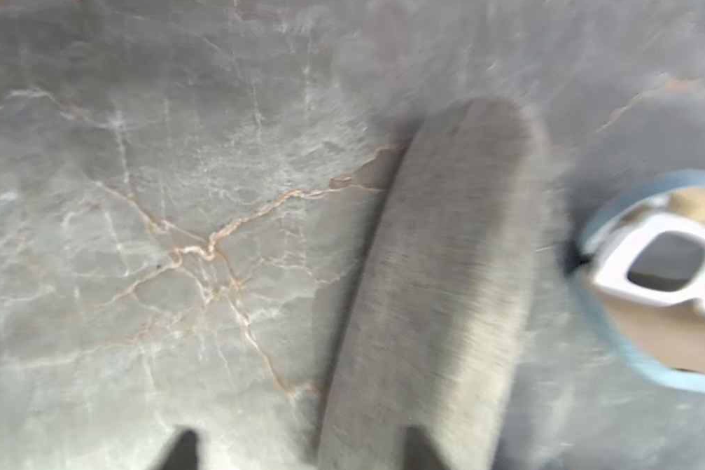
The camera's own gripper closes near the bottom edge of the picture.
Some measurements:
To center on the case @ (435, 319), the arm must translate right.
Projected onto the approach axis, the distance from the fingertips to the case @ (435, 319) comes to 60 mm.
